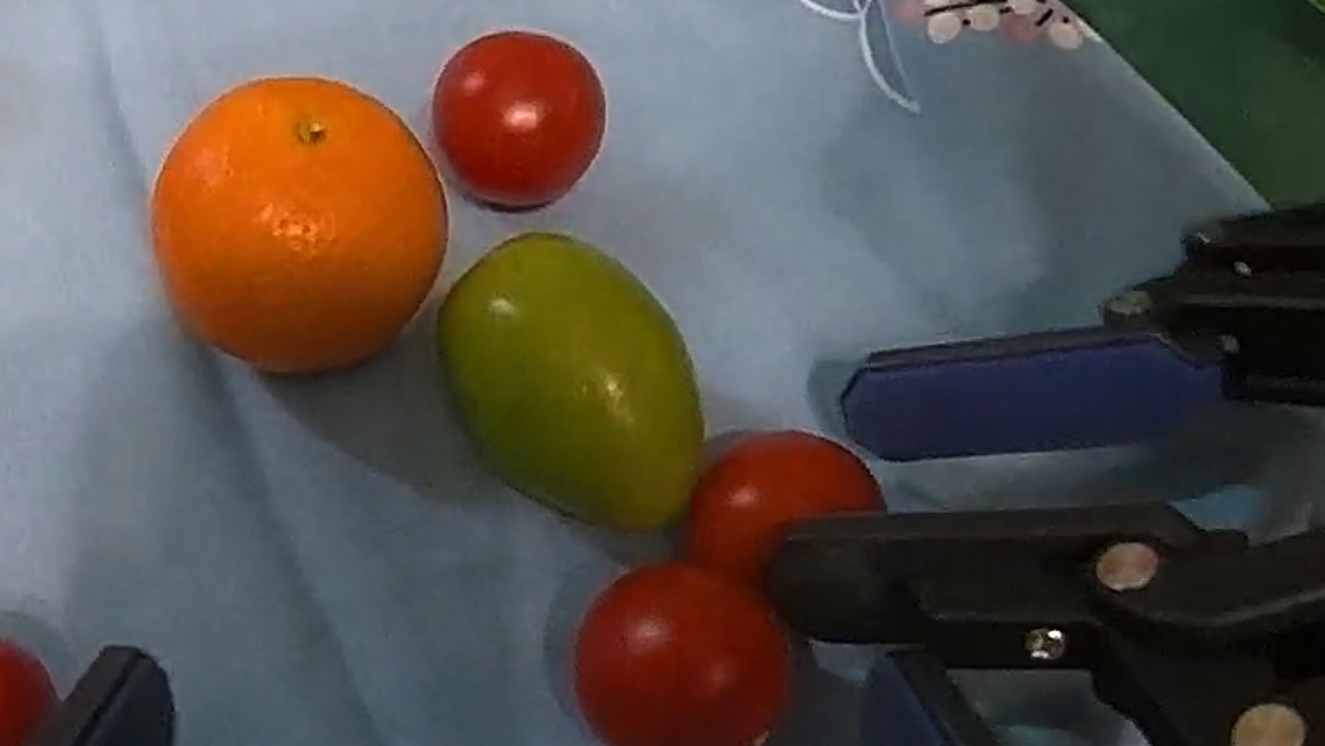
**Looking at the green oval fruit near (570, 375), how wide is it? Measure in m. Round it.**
0.05

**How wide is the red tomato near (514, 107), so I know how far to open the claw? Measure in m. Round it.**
0.03

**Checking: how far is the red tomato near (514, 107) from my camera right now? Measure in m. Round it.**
0.17

